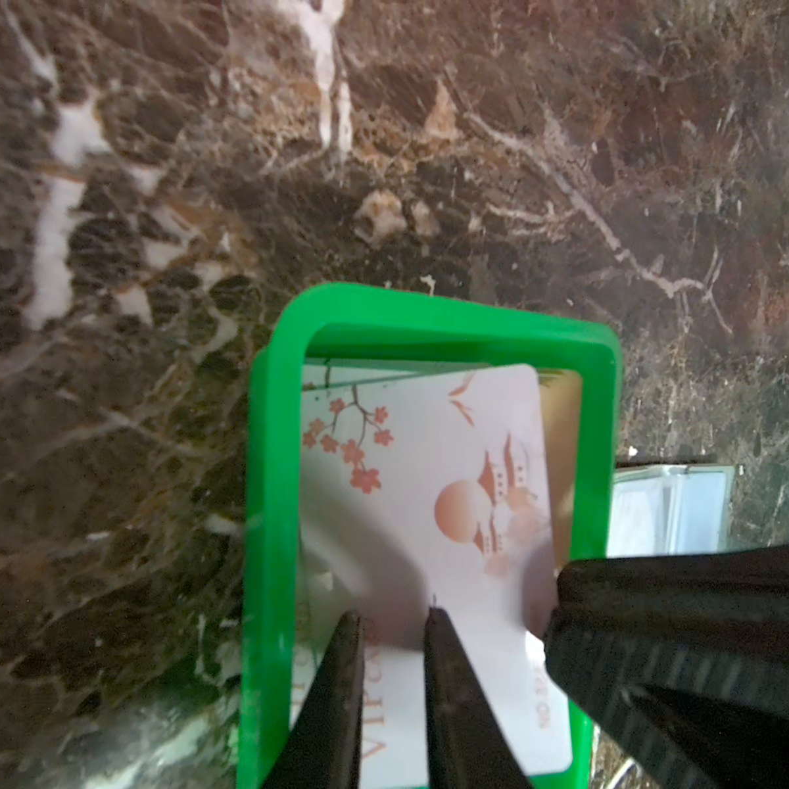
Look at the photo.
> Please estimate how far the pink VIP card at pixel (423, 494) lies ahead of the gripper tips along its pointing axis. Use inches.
Approximately 0.5 in
